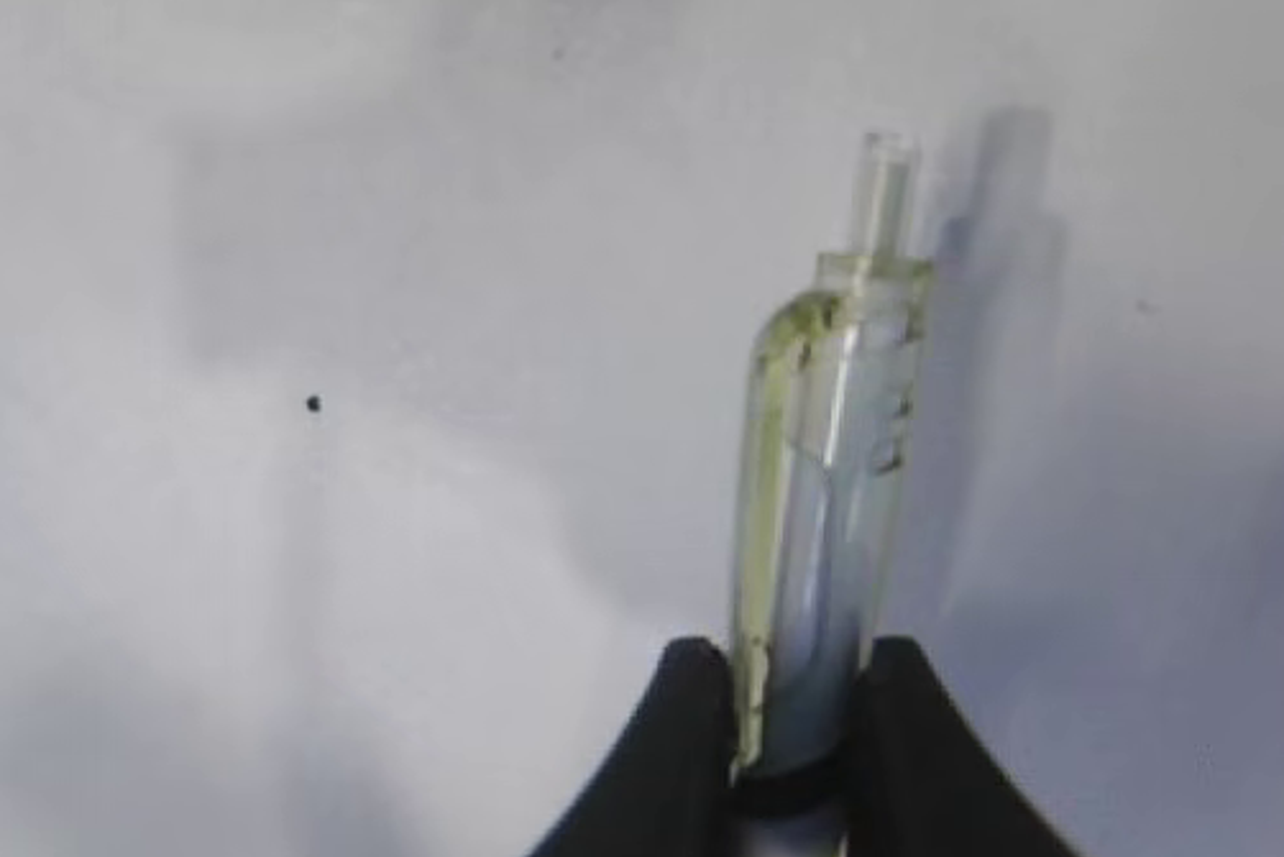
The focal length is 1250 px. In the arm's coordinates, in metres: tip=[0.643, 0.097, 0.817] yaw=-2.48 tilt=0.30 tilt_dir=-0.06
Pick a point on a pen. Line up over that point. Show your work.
Pen: at (819, 487)
Spot straight below the gripper: (819, 598)
Offset right in the image ≈ 0.002 m
Offset up in the image ≈ 0.017 m
Image right, in the arm's axes = (cos(yaw), sin(yaw)) = (cos(-2.48), sin(-2.48)) = (-0.789, -0.614)
Image up, in the arm's axes = (-sin(yaw), cos(yaw)) = (0.614, -0.789)
Move = offset right × image right + offset up × image up = 0.002 × (-0.789, -0.614) + 0.017 × (0.614, -0.789) = (0.009, -0.015) m
Target = tip + move = (0.643, 0.097) + (0.009, -0.015) = (0.652, 0.082) m
Distance to move = √(0.009² + (-0.015)²) = 0.017 m
Lined up to begin with (within 0.02 m)? 0.017 < 0.02, so yes
